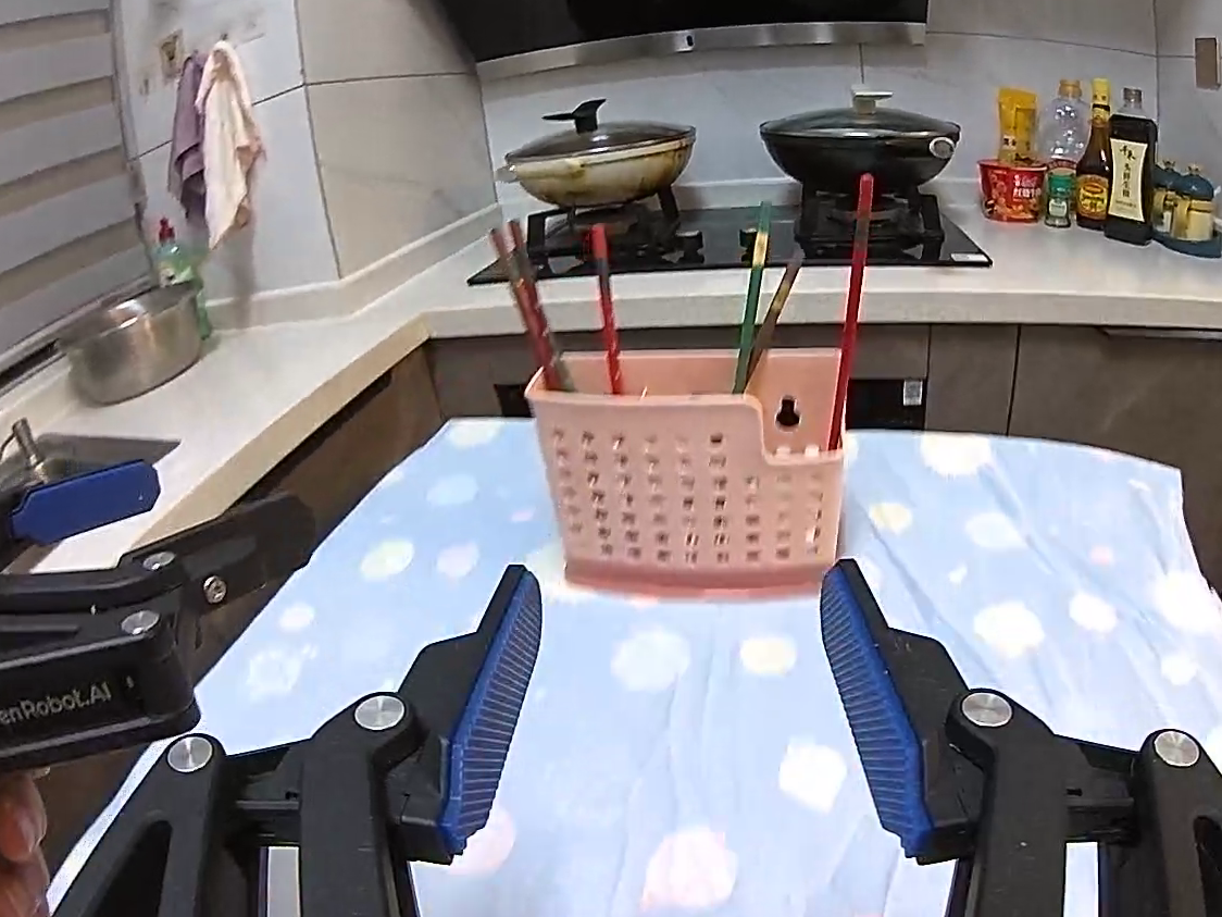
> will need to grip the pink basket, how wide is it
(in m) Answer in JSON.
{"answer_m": 0.180}
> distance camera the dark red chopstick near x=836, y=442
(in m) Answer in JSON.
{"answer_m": 0.405}
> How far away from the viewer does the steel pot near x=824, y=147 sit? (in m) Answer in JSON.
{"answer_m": 0.910}
